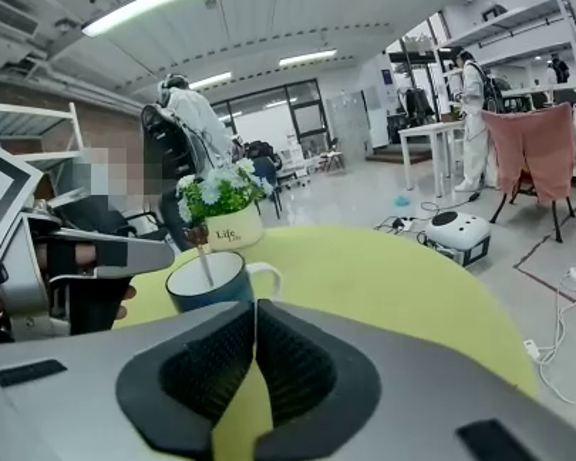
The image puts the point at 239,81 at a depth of 388.6 centimetres.
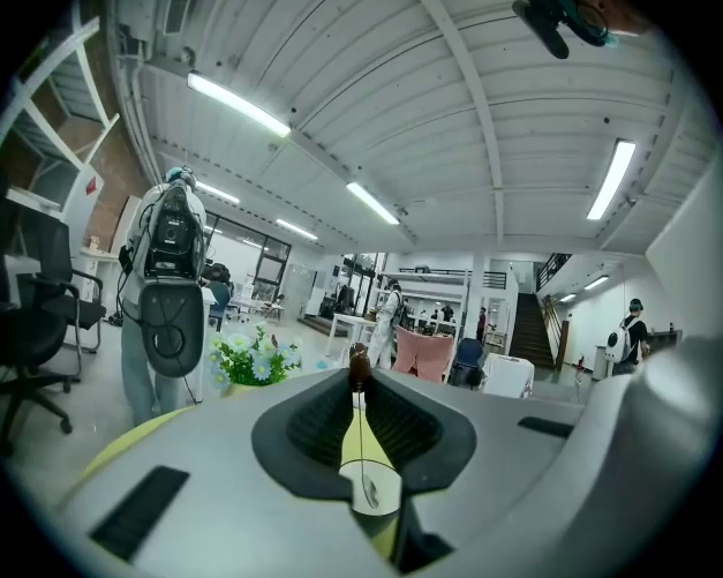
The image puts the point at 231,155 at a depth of 211.4 centimetres.
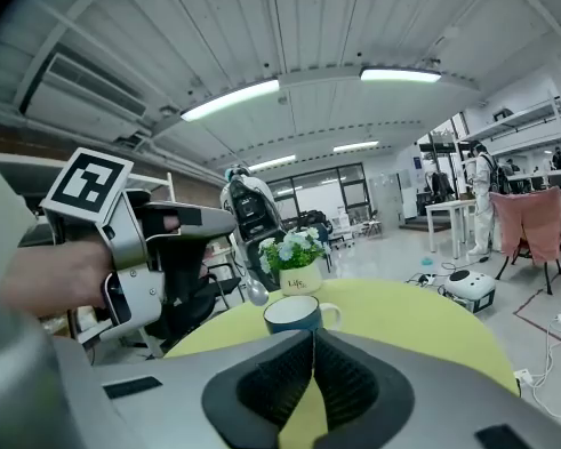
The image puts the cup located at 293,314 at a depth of 20.8 centimetres.
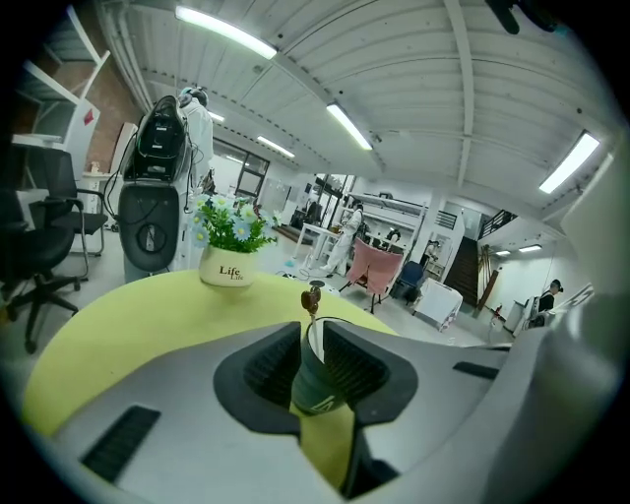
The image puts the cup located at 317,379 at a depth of 10.5 centimetres.
